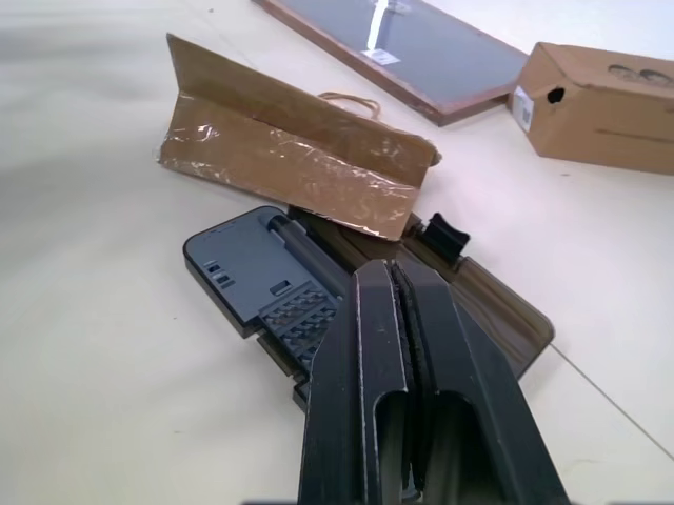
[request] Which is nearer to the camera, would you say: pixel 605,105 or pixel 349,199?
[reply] Pixel 349,199
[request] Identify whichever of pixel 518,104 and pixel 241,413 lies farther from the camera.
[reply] Pixel 518,104
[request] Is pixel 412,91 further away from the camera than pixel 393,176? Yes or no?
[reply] Yes
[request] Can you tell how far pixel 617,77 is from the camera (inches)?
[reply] 17.4 inches
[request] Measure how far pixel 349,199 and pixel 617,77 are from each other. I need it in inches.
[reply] 13.9 inches
